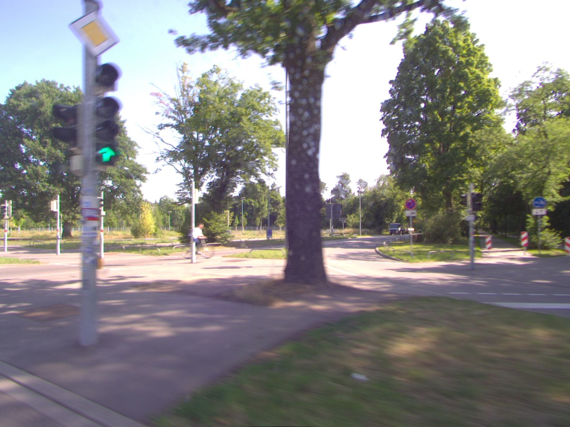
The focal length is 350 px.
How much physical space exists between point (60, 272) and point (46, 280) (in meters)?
3.17

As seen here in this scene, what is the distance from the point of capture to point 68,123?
451 centimetres

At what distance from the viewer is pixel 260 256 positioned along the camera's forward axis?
17748 mm

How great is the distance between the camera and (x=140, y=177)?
48.6 meters

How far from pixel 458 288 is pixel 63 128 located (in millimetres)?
9437

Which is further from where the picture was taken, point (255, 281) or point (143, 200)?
point (143, 200)

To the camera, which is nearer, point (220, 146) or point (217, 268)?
point (217, 268)

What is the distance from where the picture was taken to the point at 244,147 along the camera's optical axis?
2633cm

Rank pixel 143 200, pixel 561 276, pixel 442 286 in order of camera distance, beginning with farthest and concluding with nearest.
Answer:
pixel 143 200, pixel 561 276, pixel 442 286

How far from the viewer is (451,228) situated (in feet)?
103

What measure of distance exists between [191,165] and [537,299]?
24734 mm

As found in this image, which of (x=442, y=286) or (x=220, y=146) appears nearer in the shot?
(x=442, y=286)

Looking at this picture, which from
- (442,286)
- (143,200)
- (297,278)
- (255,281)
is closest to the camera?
(297,278)

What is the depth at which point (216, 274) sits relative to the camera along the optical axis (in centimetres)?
1070

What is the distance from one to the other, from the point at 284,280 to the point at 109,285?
4445 millimetres

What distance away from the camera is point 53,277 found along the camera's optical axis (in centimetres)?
995

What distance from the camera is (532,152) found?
21.5 meters

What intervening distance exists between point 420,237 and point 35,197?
50.1 meters

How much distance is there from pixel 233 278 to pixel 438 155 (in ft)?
109

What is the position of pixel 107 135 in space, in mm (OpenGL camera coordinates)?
(-2141, 905, -4186)

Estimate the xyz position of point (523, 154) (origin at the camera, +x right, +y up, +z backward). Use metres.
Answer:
(14.82, 3.52, -22.13)

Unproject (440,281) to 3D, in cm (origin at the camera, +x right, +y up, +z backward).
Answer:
(489, -204, -1102)

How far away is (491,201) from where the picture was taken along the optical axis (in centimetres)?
5952
